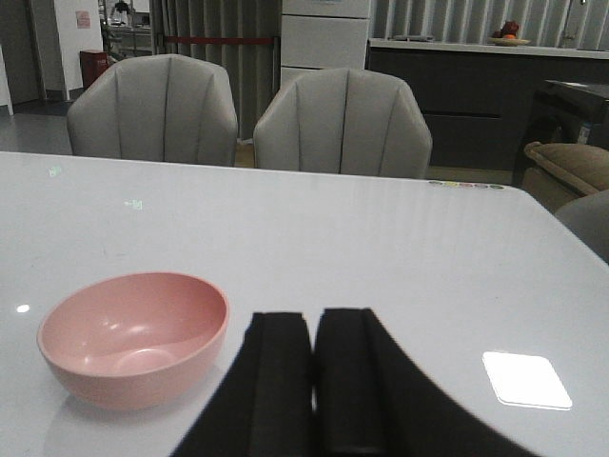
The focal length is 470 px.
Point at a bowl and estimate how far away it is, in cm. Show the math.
Pixel: (131, 340)
Edge pixels: (48, 365), (227, 316)
Size in pixels = sqrt((227 - 48)**2 + (365 - 316)**2) = 186 px
Actual size ~ 13.7 cm
Depth = focal length * actual size / size in pixels = 470 * 13.7 / 186 = 34.6 cm
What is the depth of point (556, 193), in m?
1.45
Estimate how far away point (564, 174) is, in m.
1.43
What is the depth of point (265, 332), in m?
0.11
